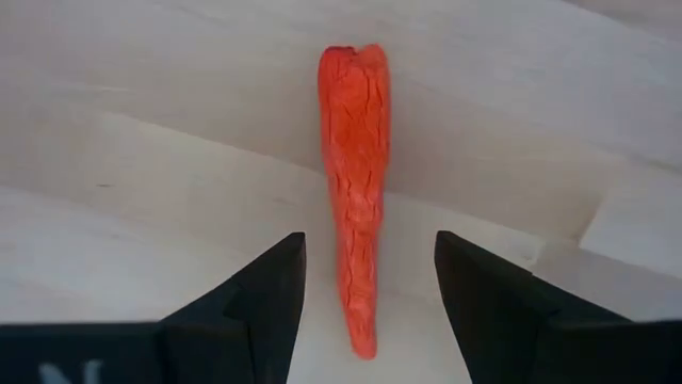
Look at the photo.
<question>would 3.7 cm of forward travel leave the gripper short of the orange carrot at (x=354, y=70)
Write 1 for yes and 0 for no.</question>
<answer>0</answer>
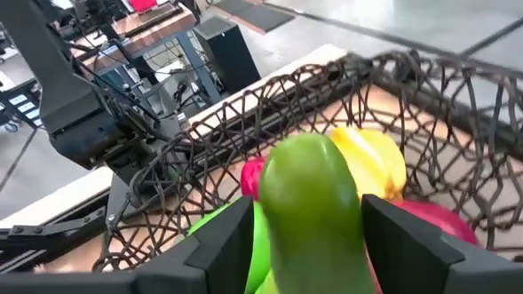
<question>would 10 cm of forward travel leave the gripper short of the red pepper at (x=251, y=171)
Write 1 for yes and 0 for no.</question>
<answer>1</answer>
